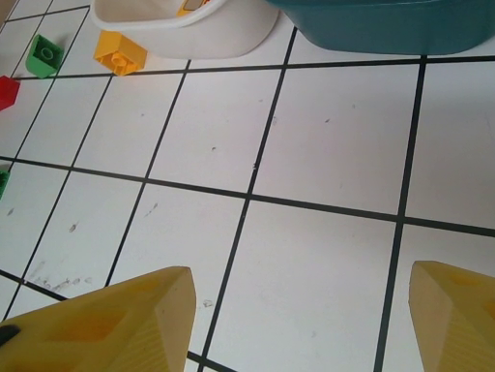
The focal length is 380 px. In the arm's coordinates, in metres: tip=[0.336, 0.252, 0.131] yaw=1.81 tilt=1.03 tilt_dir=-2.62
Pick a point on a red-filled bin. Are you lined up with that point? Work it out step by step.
Red-filled bin: at (398, 4)
Where the gripper would land, going straight down: (400, 319)
Gap right in the picture ≈ 0.033 m
Gap up in the picture ≈ 0.130 m
Picture right, in the arm's axes = (cos(yaw), sin(yaw)) = (cos(1.81), sin(1.81)) = (-0.237, 0.972)
Picture up, in the arm's axes = (-sin(yaw), cos(yaw)) = (-0.972, -0.237)
Move = gap right × picture right + gap up × picture up = 0.033 × (-0.237, 0.972) + 0.130 × (-0.972, -0.237) = (-0.134, 0.001) m
New position = tip + move = (0.336, 0.252) + (-0.134, 0.001) = (0.202, 0.253) m
Distance to move = √((-0.134)² + 0.001²) = 0.134 m
Lined up (within 0.02 m)? 0.134 ≥ 0.02, so no
